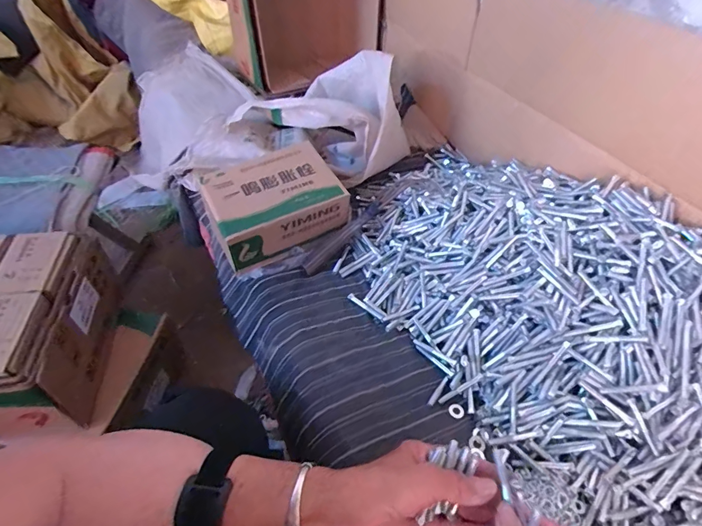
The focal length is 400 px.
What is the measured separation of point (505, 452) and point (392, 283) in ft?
0.765

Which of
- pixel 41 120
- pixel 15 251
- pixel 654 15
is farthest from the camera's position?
pixel 41 120

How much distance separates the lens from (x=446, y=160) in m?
0.757

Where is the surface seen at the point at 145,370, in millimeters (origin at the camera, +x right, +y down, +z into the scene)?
(-369, 194, 724)

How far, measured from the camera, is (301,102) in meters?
0.647

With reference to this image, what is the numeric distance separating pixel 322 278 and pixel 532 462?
323mm

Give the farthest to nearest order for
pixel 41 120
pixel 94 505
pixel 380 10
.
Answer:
pixel 41 120
pixel 380 10
pixel 94 505

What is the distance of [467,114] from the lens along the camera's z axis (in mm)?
741

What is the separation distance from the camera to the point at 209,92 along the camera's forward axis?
0.887 m

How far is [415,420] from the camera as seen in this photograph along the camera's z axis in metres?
0.431

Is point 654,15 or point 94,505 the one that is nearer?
point 94,505

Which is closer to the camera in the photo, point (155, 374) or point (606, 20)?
point (606, 20)

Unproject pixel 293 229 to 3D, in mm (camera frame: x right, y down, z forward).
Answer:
(-78, -46, 545)

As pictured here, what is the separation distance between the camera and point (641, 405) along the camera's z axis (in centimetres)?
40.9

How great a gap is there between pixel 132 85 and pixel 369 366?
128.7 centimetres

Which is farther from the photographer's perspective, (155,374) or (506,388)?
(155,374)

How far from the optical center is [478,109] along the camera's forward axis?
2.344 feet

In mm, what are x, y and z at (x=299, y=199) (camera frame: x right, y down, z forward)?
(-69, -85, 540)

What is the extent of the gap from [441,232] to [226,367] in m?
0.682

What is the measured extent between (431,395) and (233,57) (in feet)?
3.005

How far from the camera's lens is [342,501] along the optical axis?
0.978 ft

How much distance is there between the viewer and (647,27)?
47.6 cm

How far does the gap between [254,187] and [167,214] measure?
80.6 cm
